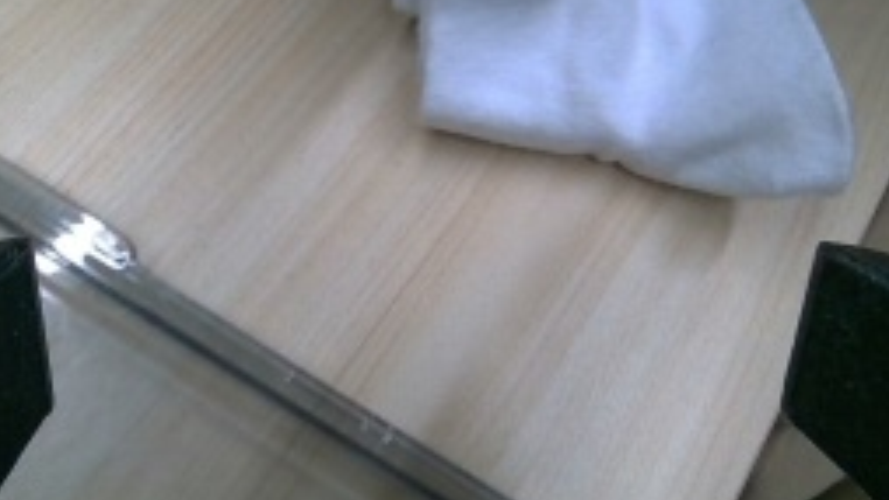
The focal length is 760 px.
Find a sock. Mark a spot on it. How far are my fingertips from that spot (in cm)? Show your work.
Where the fingertips would meet: pixel (431, 279), depth ~ 11.2 cm
Sock: pixel (621, 19), depth ~ 15.7 cm
Forward = object depth - fingertip depth = 15.7 - 11.2 = 4.5 cm
Right of the fingertips ~ 4.4 cm
Down from the fingertips ~ -5.3 cm
Total distance = sqrt(forward**2 + right**2 + down**2) = sqrt(4.5**2 + 4.4**2 + (-5.3)**2) = 8.2 cm
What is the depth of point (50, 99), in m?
0.168
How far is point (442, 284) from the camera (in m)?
0.161
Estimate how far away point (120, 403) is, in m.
0.147
